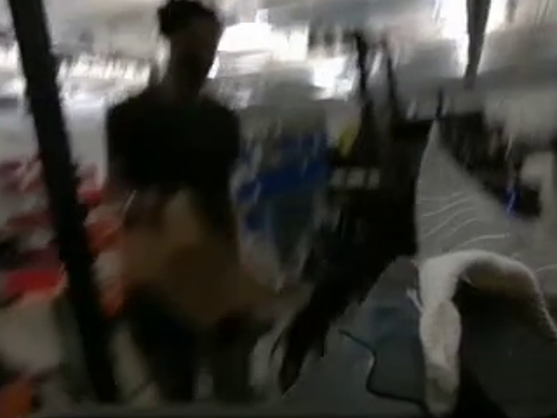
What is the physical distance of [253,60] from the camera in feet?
17.384

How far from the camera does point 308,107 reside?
531.7cm

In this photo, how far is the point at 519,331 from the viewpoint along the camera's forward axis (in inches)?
2.79

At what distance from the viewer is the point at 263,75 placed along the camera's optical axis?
5314mm

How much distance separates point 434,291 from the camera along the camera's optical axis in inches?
3.40

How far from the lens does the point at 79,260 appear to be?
80.9 cm

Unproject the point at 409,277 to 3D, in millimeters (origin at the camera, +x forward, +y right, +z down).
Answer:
(94, 22, 12)

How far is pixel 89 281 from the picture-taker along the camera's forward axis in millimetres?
815

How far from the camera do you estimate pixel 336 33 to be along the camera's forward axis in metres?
5.310

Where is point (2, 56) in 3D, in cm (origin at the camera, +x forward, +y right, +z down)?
(471.0, -211.7, -118.8)

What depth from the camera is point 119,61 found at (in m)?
5.351

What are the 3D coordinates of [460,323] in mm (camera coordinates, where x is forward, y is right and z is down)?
(76, 25, 16)

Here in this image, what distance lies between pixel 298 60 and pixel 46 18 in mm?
4645
